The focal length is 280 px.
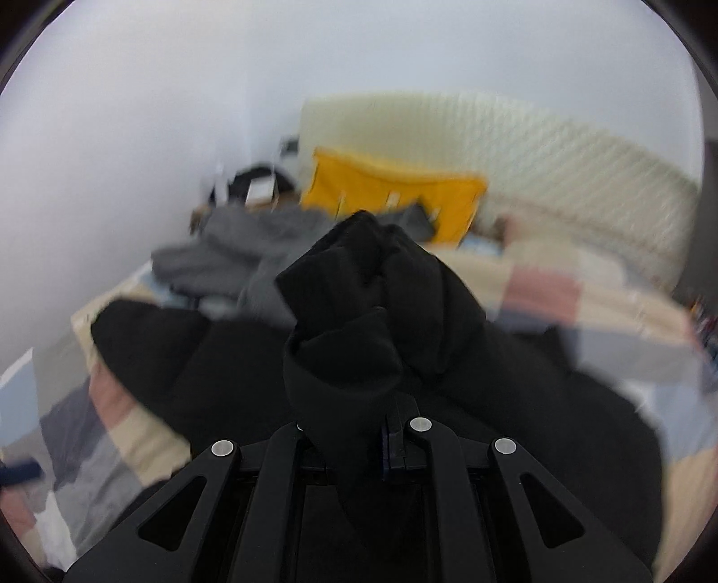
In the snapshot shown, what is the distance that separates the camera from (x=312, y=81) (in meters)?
0.956

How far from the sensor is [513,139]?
676 mm

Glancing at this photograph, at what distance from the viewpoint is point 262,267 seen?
1.514ft

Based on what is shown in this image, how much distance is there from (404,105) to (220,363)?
96.1cm

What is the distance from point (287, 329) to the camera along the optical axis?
351 mm

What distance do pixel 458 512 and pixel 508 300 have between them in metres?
0.504

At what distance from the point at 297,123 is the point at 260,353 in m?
1.199

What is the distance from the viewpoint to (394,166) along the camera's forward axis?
0.875 m

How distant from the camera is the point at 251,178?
121.4 cm

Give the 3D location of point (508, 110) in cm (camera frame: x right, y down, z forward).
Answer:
(48.9, -61.1, 63.7)

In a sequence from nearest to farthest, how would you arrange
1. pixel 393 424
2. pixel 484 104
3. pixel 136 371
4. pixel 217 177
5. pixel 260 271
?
pixel 393 424 < pixel 136 371 < pixel 260 271 < pixel 484 104 < pixel 217 177

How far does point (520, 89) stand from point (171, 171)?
1.461 meters

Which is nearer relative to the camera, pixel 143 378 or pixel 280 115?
pixel 143 378

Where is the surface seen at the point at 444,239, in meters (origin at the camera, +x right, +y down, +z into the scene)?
(0.230, -0.156, 0.696)

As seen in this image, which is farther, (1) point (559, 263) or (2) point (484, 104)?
(2) point (484, 104)

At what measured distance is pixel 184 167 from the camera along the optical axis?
1.010 metres

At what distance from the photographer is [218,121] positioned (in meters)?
1.063

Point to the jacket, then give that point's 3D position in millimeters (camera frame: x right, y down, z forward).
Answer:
(180, 350), at (-235, 69, 309)

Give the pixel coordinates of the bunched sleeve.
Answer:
(368, 314)
